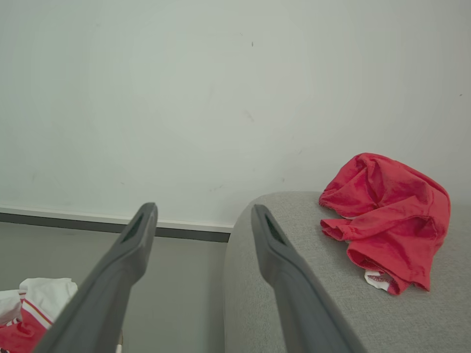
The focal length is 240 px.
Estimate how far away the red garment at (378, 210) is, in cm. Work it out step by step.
Real size ≈ 15.9 cm
Opposite edges: (335, 177), (434, 254)
Size in the image = √((434 − 335)² + (254 − 177)²) = 125 px
Depth = focal length × real size ÷ size in the image = 240 × 15.9 ÷ 125 = 30.5 cm
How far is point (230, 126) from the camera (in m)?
0.636
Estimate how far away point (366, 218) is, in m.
0.299
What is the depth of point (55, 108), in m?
0.632
